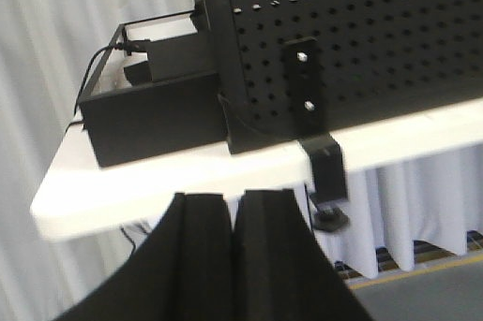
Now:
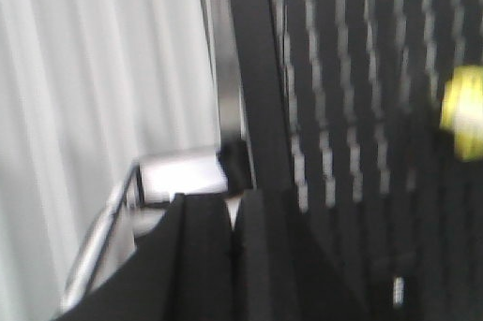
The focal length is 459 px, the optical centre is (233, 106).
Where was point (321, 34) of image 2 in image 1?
out of view
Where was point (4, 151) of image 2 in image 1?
[4, 32]
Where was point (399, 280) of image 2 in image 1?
[302, 52]
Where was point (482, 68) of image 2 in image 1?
out of view
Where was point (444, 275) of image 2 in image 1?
[333, 48]
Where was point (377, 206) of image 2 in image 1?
[286, 0]
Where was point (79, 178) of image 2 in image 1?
[75, 54]
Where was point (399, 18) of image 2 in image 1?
out of view
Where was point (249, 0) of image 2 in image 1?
out of view
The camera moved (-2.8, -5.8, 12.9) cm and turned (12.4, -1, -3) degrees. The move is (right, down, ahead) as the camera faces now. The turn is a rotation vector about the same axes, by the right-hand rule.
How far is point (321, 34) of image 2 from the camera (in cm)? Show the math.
In image 1: out of view, so can't triangulate
Estimated depth ≈ 24.3 cm
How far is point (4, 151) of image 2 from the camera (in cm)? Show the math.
In image 1: (4, 32)
Lens distortion: small
Corrected for the turn = (4, 32) rotated by (-12.4, 1, 3) degrees = (19, 121)
Shift in y = 121 - 151 = -30 px
Pixels from centre = 121 - 106 = 15 px
Depth = (focal length · move down - pixels from centre · move ahead) / shift = (459 · (-5.8) - 15 · 12.9) / (-30) = (-2662.2 - 193.5) / (-30) = -2855.7 / (-30) = 95.2 cm
